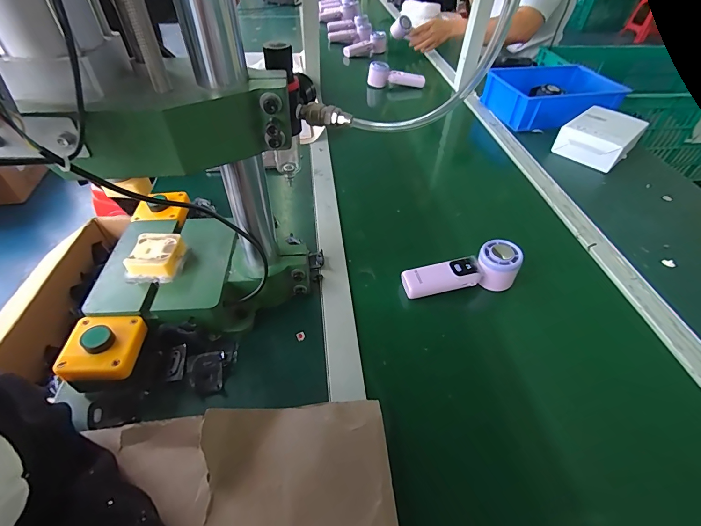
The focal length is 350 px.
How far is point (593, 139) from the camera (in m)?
0.767
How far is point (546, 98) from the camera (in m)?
0.876
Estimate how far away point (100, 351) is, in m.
0.363
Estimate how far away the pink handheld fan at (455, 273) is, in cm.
50.0
